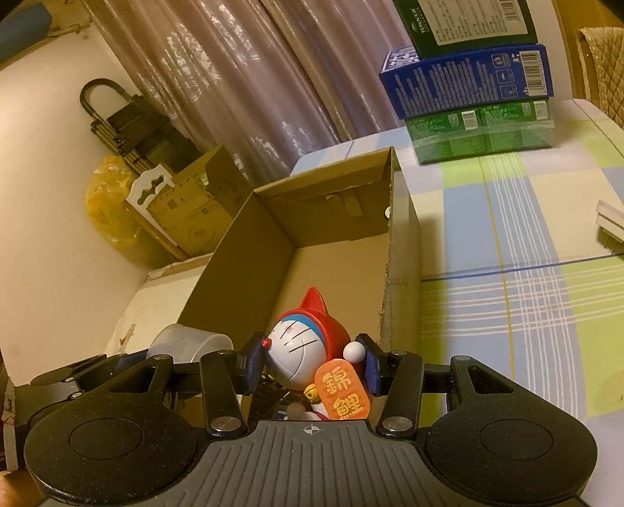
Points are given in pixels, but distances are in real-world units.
* **dist point (170, 139) to point (394, 188):** 1881 mm.
* **depth reading for point (141, 285):** 1496 mm.
* **nearer to lens (point (209, 121) / point (290, 31)):** Point (290, 31).
* **point (417, 111) / point (85, 352) distance:** 1699 mm.
